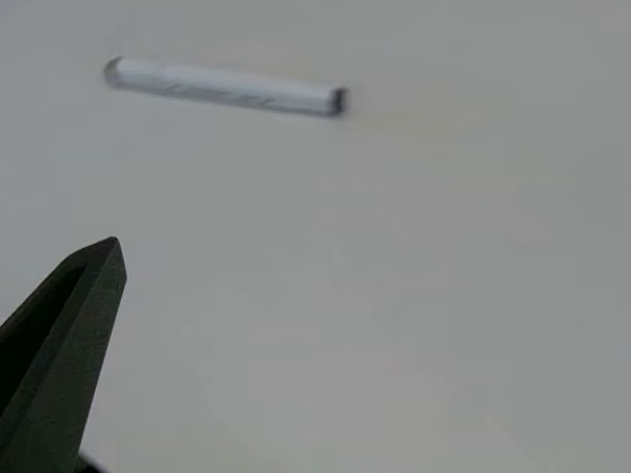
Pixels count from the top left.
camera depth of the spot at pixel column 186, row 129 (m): 0.408
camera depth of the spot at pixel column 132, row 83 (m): 0.438
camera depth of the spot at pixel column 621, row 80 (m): 0.407
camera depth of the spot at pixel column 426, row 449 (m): 0.279
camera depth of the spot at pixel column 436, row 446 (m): 0.280
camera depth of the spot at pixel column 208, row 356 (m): 0.312
